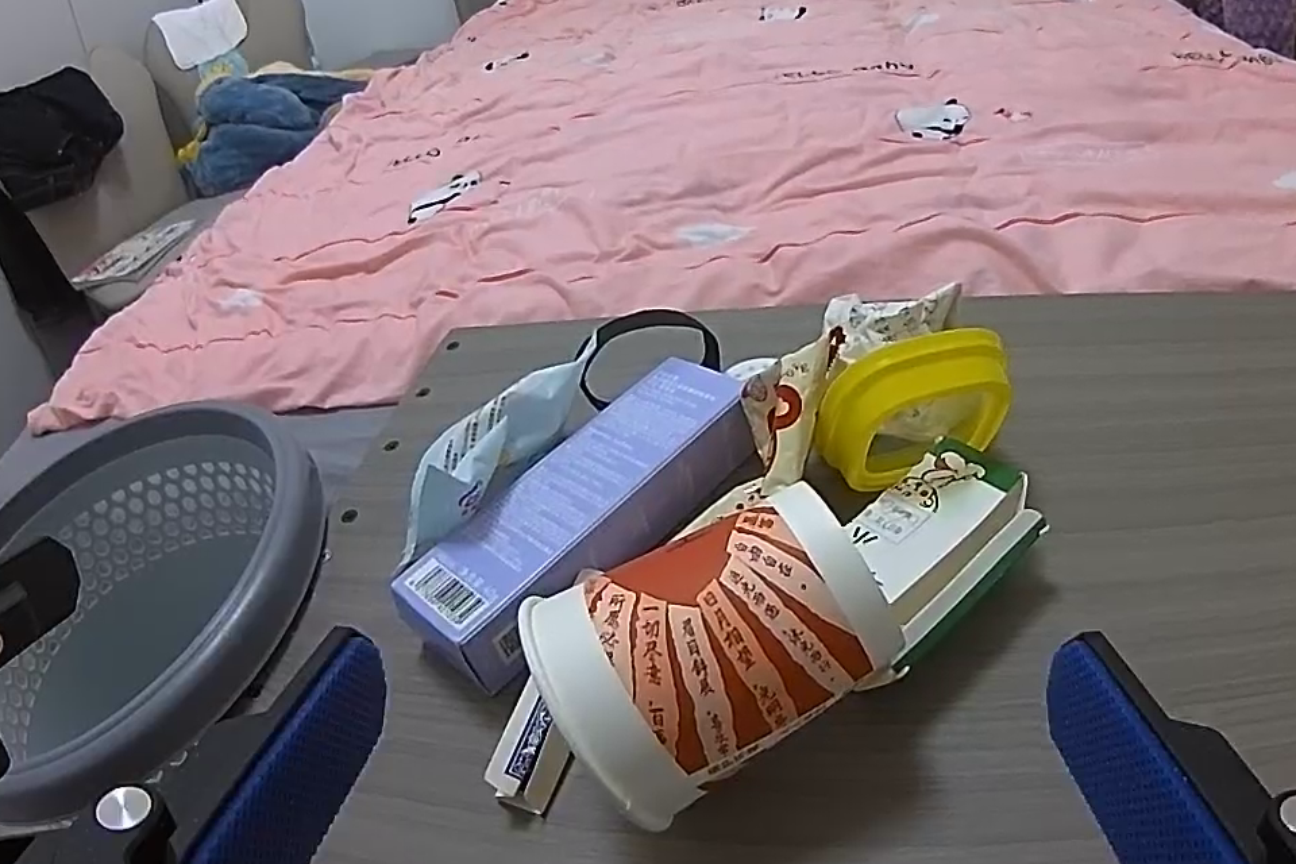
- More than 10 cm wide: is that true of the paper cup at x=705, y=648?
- no
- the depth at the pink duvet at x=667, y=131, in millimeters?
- 941 mm
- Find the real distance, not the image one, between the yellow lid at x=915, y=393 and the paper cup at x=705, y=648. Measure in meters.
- 0.117 m
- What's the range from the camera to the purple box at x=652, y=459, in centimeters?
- 29.7 cm
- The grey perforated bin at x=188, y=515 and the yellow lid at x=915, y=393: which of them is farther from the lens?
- the grey perforated bin
